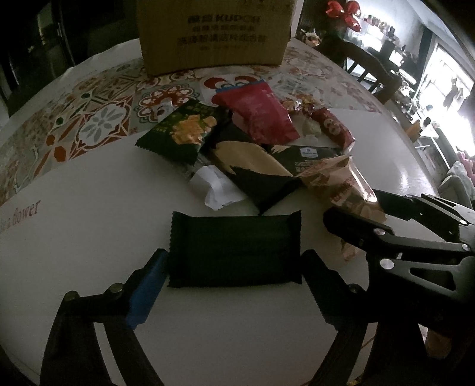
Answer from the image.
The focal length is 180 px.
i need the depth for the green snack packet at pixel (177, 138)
5.0 inches.
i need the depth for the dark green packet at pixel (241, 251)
4.5 inches.
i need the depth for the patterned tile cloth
7.3 inches.
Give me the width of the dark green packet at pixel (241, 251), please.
1.8 inches.
